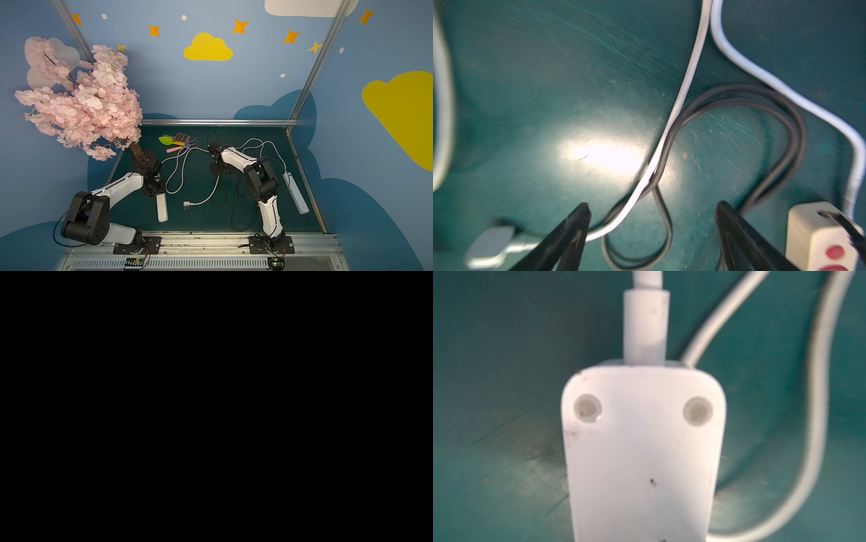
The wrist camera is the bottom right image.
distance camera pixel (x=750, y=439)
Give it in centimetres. 14.6 centimetres
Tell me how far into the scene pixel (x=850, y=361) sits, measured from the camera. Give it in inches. 5.8 inches
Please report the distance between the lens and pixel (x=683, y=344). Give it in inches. 4.9 inches
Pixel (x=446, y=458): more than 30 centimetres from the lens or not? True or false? False
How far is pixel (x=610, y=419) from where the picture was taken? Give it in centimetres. 6.5 centimetres
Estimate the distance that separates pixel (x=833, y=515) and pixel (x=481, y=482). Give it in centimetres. 24.4 centimetres
